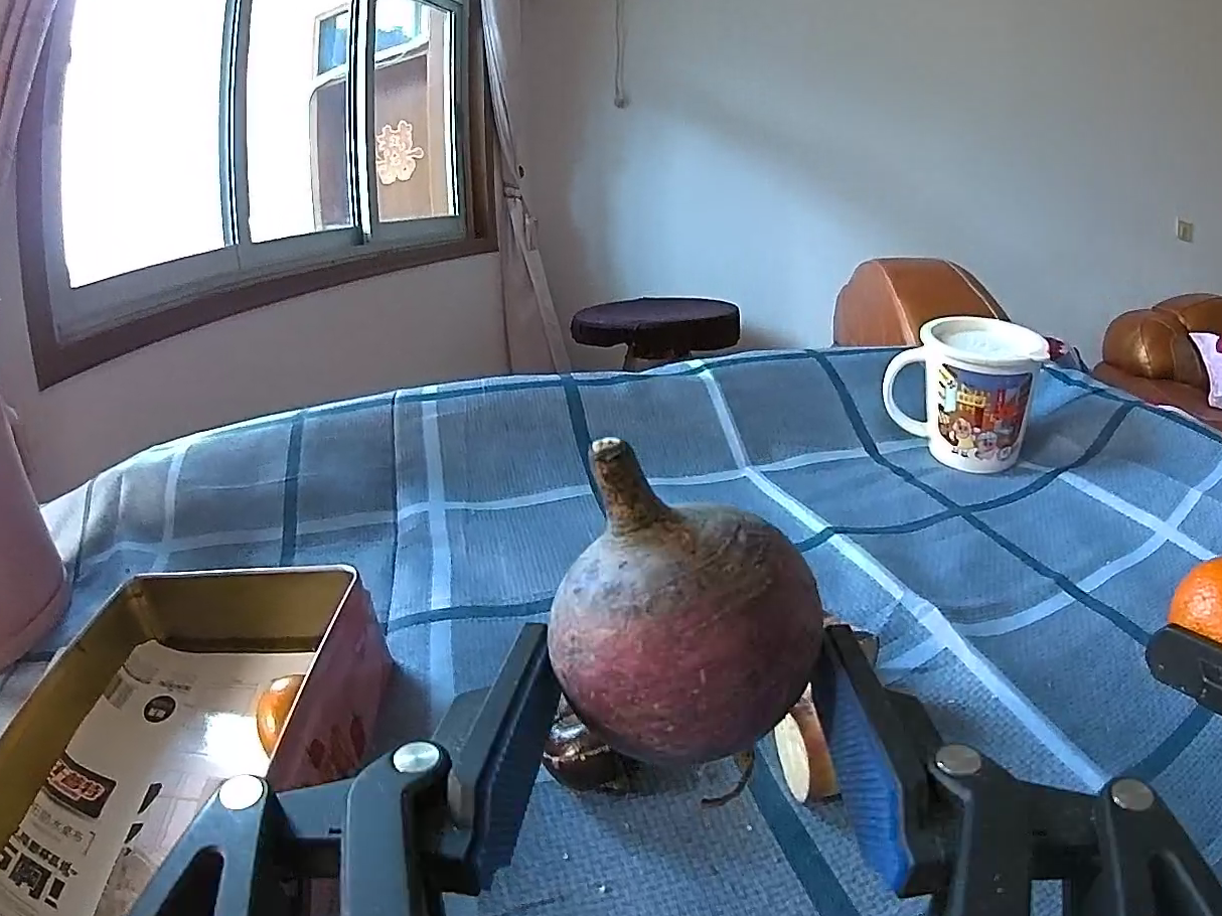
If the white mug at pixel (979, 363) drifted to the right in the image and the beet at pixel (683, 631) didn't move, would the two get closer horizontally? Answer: no
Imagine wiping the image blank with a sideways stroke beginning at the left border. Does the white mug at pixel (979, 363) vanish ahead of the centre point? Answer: no
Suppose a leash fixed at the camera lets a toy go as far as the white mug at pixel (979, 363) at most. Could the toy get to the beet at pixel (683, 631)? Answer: yes
